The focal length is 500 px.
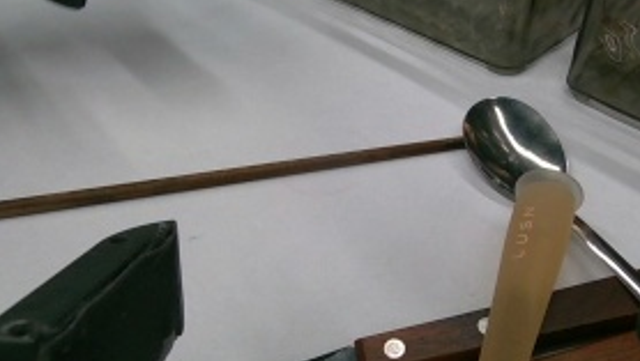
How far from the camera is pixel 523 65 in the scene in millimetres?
221

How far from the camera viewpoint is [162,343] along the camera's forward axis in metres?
0.078

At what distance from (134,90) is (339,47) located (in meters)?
0.106

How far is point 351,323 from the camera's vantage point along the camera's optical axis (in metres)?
0.147

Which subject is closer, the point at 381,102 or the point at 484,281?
the point at 484,281

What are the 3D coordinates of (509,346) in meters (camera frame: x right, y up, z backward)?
(0.047, -0.041, -0.118)

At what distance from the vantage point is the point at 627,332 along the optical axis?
0.127 metres

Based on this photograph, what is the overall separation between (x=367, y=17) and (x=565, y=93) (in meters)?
0.118

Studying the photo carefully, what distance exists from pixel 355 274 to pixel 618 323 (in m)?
0.077

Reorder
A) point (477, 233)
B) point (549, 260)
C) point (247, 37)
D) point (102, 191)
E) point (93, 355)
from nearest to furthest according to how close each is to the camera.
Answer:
point (93, 355), point (549, 260), point (477, 233), point (102, 191), point (247, 37)

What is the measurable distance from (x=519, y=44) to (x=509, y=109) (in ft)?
0.157

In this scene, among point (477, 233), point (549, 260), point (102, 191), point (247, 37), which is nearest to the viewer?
point (549, 260)

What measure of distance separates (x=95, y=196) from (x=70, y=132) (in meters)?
0.055

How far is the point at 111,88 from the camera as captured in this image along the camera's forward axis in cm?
26.7

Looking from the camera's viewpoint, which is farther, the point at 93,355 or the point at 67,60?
the point at 67,60

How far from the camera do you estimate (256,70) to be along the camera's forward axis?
0.844 ft

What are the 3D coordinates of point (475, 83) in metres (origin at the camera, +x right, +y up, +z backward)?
(0.070, 0.043, -0.220)

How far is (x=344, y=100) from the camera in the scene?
8.95 inches

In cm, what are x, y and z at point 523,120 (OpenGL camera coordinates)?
(7.5, 2.2, -17.8)

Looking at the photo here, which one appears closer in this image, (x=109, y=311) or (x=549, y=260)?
(x=109, y=311)

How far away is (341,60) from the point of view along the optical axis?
0.822 feet

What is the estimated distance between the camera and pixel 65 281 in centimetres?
6.6

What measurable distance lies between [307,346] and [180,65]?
18.2 centimetres
